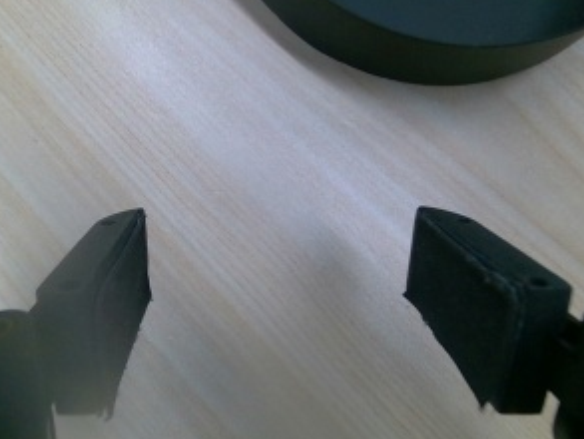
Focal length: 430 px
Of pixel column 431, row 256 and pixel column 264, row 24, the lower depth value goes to pixel column 431, row 256.
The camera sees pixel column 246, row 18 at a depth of 15 centimetres.
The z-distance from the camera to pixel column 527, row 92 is 16 centimetres.
